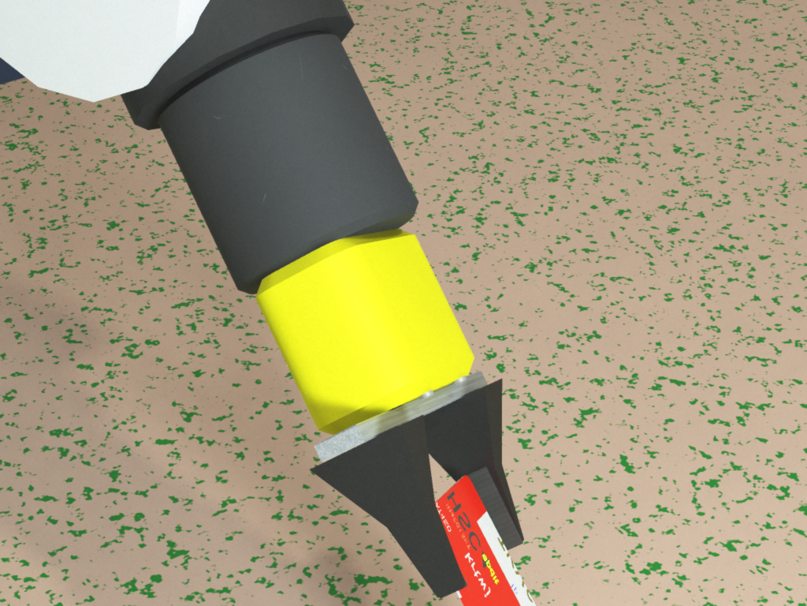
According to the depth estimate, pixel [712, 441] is 85.6 cm from the camera.
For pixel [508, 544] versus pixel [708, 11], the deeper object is pixel [708, 11].
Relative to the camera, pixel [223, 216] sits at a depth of 60.7 cm.
